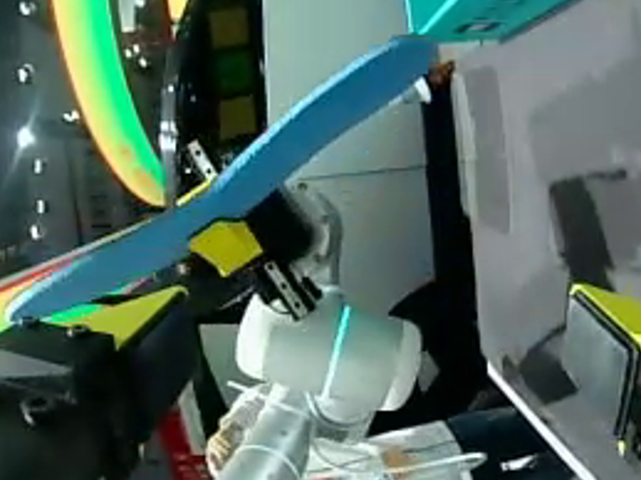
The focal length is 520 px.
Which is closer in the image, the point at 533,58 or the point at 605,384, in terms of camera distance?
the point at 605,384

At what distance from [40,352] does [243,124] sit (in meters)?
2.773

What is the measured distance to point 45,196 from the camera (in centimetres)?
685.9

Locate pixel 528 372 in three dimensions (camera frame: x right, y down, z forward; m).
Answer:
(0.337, 0.238, 0.822)

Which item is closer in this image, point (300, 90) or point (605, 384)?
point (605, 384)

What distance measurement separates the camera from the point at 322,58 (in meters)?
2.591

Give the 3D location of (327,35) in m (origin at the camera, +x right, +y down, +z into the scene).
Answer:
(0.028, -1.050, 2.571)

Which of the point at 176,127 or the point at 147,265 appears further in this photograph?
the point at 176,127

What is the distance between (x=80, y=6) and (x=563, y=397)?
7460mm

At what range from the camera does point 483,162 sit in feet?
2.997

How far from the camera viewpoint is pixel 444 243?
281.6cm

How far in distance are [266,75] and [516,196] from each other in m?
2.083

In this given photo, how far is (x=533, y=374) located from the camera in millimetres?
798

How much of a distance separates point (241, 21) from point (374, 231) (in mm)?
1327

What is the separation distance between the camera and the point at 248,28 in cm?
262.1

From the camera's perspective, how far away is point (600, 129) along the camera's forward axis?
0.488 m

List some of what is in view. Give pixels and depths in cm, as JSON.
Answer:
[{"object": "insole", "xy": [246, 171], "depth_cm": 23.5}]

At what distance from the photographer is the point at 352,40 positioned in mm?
2581
